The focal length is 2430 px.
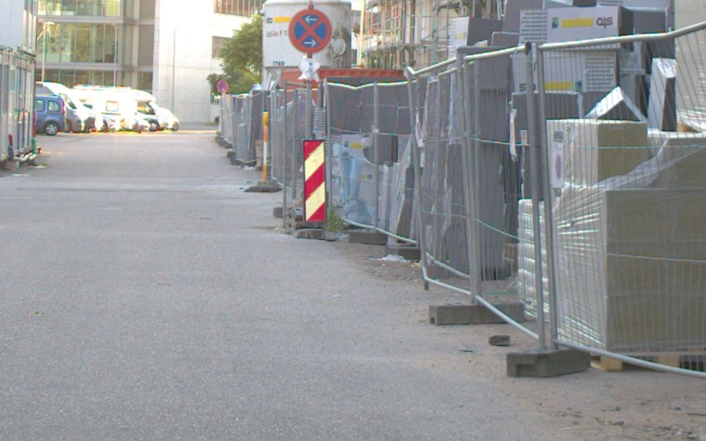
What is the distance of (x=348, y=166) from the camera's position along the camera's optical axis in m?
34.3

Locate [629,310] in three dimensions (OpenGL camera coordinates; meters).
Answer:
(1.67, -0.55, -14.90)

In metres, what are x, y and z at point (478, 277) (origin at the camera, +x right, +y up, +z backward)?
(0.99, -0.45, -19.25)

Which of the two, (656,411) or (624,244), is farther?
(624,244)

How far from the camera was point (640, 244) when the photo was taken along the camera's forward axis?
1494 centimetres

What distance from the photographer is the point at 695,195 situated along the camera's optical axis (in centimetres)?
1497

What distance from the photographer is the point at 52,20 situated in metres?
68.1

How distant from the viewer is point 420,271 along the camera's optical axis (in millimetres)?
23922

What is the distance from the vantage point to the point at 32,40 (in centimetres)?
6070

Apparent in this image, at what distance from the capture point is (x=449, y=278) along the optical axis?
21638mm

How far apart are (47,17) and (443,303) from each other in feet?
155

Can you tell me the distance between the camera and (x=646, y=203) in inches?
587

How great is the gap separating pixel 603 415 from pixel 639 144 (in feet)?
9.01

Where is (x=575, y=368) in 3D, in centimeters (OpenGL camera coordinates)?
(133, -87, -1464)

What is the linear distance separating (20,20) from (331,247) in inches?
1561

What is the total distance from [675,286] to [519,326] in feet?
9.40

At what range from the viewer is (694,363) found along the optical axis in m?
15.1

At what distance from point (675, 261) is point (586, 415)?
2402 millimetres

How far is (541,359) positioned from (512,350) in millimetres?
1590
